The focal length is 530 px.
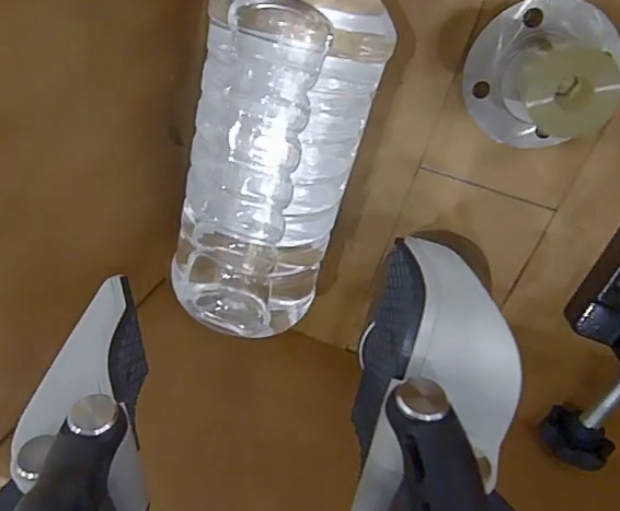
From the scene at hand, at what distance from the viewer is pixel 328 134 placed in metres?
0.206

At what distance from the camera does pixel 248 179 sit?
21.3 cm

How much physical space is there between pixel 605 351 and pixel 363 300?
11.7cm

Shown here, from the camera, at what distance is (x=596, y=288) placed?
246 millimetres

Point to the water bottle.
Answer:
[287, 109]

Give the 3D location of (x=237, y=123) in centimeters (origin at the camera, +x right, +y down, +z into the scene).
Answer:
(-2.8, -4.8, 20.3)

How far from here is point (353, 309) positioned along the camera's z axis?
293 mm

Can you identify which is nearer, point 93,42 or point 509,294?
point 93,42

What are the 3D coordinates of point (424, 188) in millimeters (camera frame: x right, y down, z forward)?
(53, -28, 257)

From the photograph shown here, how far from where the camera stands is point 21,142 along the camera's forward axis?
0.152 m

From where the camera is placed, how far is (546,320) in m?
0.270

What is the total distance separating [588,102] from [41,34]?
192mm

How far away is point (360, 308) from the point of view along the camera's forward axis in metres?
0.292

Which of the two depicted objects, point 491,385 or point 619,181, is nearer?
point 491,385

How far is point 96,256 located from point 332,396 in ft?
0.435

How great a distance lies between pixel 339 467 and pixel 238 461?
0.148 ft

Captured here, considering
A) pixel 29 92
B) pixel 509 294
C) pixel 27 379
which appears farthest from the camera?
pixel 509 294

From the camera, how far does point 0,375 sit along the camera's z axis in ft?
0.594
